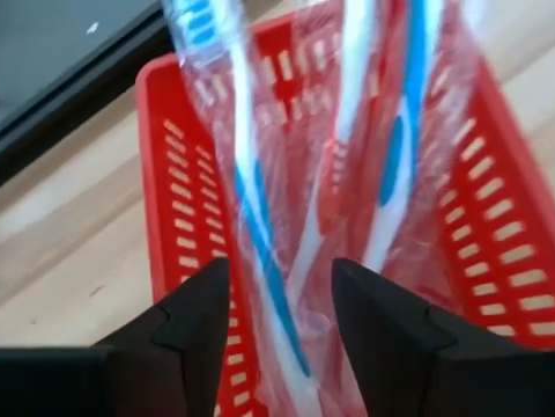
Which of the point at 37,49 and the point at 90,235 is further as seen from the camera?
the point at 37,49

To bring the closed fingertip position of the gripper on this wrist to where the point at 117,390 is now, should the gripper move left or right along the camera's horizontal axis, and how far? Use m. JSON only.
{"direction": "left", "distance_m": 0.018}

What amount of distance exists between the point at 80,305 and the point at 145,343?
0.463 ft

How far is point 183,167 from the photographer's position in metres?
0.144

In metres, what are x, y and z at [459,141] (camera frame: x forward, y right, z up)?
(0.123, 0.057, 0.021)

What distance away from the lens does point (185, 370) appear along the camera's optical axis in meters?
0.061

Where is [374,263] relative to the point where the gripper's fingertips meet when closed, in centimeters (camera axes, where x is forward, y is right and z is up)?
(1.5, 2.9, 0.2)

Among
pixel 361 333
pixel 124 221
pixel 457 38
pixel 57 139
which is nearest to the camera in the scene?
pixel 361 333

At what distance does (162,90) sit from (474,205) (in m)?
0.118

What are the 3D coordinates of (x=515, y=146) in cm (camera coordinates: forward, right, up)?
(10.6, 6.4, 1.7)

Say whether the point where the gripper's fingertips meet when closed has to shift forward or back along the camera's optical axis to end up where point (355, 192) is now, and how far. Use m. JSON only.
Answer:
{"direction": "forward", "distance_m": 0.018}

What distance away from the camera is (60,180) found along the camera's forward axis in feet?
0.660

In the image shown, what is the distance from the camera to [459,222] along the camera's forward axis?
5.28 inches

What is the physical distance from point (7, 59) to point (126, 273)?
69.20 inches

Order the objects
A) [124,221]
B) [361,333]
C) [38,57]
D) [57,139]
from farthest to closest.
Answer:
[38,57], [57,139], [124,221], [361,333]

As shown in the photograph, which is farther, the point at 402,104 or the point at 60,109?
the point at 60,109

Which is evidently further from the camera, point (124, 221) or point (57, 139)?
point (57, 139)

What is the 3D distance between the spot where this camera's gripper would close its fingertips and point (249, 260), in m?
0.019

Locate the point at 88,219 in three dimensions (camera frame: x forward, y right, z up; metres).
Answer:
(0.190, -0.100, -0.006)

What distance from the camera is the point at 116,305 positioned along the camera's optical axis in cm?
17.3

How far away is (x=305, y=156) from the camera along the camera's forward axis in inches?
5.14

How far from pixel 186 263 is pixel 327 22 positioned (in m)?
0.094

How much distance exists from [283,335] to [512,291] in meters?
0.070

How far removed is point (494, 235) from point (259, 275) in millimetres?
74

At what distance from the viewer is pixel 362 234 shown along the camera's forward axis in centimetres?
12.8

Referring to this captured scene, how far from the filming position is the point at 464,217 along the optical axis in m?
0.132

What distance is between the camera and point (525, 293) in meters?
0.110
